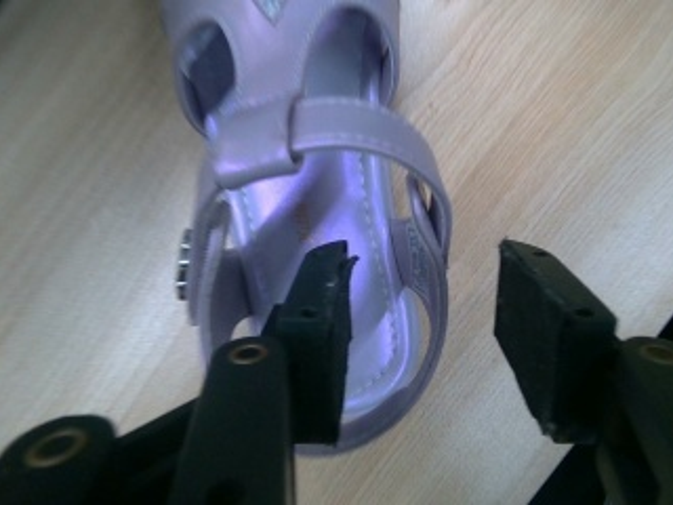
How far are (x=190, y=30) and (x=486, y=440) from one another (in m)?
0.16

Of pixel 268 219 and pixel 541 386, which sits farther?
pixel 268 219

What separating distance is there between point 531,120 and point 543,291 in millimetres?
96

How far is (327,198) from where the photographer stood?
147 millimetres

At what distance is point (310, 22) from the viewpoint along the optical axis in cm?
9.9

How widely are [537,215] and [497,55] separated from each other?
0.06m

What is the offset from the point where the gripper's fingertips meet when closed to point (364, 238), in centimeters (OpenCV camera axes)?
(-1.0, -1.2, 3.4)

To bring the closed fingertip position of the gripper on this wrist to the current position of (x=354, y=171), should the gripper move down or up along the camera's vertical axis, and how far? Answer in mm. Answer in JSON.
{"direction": "up", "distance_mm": 33}

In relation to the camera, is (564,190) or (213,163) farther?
(564,190)

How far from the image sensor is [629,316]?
6.13 inches

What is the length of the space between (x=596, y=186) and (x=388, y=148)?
0.11m

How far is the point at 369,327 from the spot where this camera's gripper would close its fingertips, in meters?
0.03

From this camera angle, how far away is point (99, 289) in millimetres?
166

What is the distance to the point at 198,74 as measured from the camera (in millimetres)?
131

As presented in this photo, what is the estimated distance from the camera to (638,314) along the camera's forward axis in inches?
6.12

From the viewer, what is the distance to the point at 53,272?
0.546 feet

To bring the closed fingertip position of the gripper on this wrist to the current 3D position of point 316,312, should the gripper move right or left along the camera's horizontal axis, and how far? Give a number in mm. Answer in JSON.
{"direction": "left", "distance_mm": 23}

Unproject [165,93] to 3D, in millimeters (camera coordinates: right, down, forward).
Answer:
(-58, -54, 160)

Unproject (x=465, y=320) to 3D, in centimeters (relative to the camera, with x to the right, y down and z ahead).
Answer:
(4.6, 2.4, 16.0)

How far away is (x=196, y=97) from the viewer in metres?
0.14

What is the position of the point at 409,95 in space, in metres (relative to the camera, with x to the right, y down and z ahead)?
(0.025, -0.054, 0.156)

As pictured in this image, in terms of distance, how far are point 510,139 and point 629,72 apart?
0.05m

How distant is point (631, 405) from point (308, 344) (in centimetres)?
4.8

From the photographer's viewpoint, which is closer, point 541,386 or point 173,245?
point 541,386

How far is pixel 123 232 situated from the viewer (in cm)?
16.4
